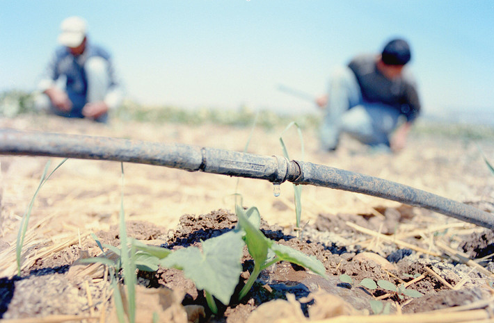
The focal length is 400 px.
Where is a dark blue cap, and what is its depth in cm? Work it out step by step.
Pixel: (396, 53)
Endpoints: (381, 59), (409, 46)
Apparent size = √((409 - 381)² + (59 - 46)²) = 31 px
Actual size ≈ 19.3 cm
Distance from the camera = focal length · actual size / apparent size = 400 · 19.3 / 31 = 249.0 cm
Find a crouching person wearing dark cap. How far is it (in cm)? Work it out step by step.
Pixel: (371, 100)
Endpoints: (328, 150), (410, 51)
Apparent size = √((410 - 328)² + (150 - 51)²) = 129 px
Actual size ≈ 94.1 cm
Distance from the camera = focal length · actual size / apparent size = 400 · 94.1 / 129 = 291.8 cm
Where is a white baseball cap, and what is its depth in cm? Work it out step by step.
Pixel: (72, 31)
Endpoints: (65, 45), (79, 17)
Apparent size = √((79 - 65)² + (45 - 17)²) = 31 px
Actual size ≈ 24.1 cm
Distance from the camera = focal length · actual size / apparent size = 400 · 24.1 / 31 = 311.0 cm
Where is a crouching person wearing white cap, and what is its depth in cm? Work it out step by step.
Pixel: (79, 76)
Endpoints: (71, 17), (85, 117)
Apparent size = √((85 - 71)² + (117 - 17)²) = 101 px
Actual size ≈ 82.1 cm
Distance from the camera = focal length · actual size / apparent size = 400 · 82.1 / 101 = 325.1 cm
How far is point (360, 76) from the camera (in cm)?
286.8
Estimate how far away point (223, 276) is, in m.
0.924
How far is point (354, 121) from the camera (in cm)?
293.3
